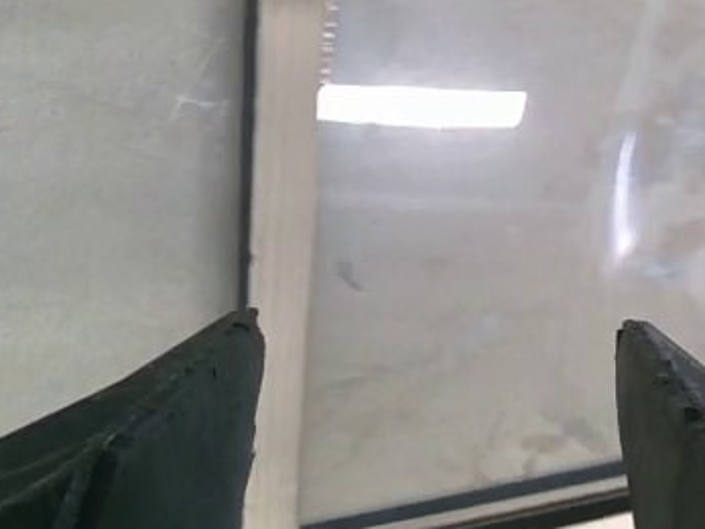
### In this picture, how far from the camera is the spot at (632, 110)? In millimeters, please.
250

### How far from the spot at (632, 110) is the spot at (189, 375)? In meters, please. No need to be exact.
0.18

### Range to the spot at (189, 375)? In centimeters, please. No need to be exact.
12

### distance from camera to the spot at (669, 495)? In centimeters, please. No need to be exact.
11

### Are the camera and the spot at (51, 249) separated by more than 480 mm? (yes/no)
no

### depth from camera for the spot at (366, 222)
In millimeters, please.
247

